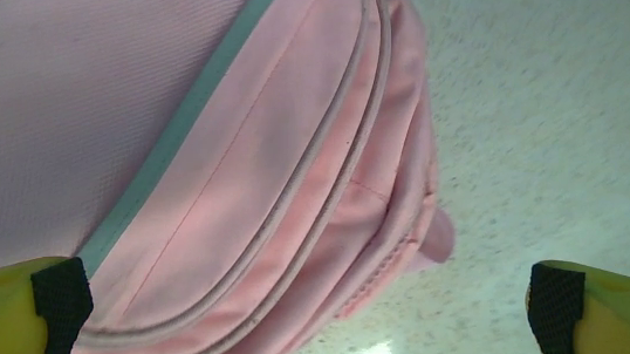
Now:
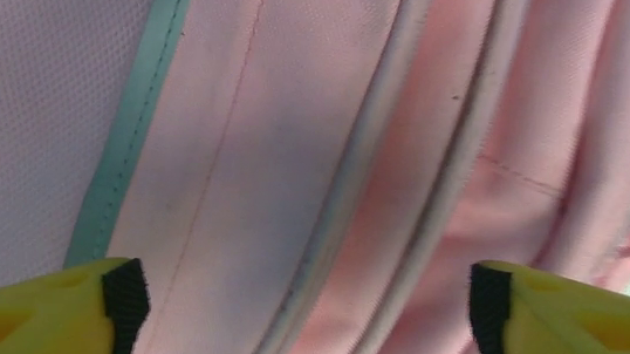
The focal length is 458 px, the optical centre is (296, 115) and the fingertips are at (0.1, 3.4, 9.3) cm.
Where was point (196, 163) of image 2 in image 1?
[219, 144]
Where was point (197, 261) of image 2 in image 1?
[204, 207]
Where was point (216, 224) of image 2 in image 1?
[224, 182]
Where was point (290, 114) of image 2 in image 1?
[277, 132]
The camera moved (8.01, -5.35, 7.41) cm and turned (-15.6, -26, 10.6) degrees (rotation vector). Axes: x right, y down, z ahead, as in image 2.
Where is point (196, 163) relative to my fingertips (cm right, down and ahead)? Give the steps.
Match in image 1: (219, 144)
Lens distortion: small
With the camera's turn undone = (219, 144) rotated by (15.6, 26, -10.6) degrees = (427, 9)
Disparity in x = 427 - 196 = 231 px
Pixels from centre = 427 - 296 = 131 px
Depth = (focal length × move right - pixels from centre × move ahead) / disparity = (458 × 8.01 - 131 × 7.41) / 231 = (3668.58 - 970.71) / 231 = 2697.87 / 231 = 11.7 cm
Right of the camera = (x - centre x) × depth / focal length = (196 - 296) × 11.7 / 458 = -2.6 cm
Down from the camera = (y - centre y) × depth / focal length = (163 - 115) × 11.7 / 458 = 1.2 cm
Offset = (right, down, depth) - fingertips = (-2.6, 1.2, 11.7) - (0.1, 3.4, 9.3) = (-2.7, -2.2, 2.4) cm
Between the fingers? no
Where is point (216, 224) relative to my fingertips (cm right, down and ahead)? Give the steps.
Match in image 1: (224, 182)
Lens distortion: small
With the camera's turn undone = (224, 182) rotated by (15.6, 26, -10.6) degrees = (439, 48)
Disparity in x = 439 - 216 = 223 px
Pixels from centre = 439 - 296 = 143 px
Depth = (focal length × move right - pixels from centre × move ahead) / disparity = (458 × 8.01 - 143 × 7.41) / 223 = (3668.58 - 1059.63) / 223 = 2608.95 / 223 = 11.7 cm
Right of the camera = (x - centre x) × depth / focal length = (216 - 296) × 11.7 / 458 = -2.0 cm
Down from the camera = (y - centre y) × depth / focal length = (224 - 115) × 11.7 / 458 = 2.8 cm
Offset = (right, down, depth) - fingertips = (-2.0, 2.8, 11.7) - (0.1, 3.4, 9.3) = (-2.1, -0.6, 2.4) cm
Between the fingers? no
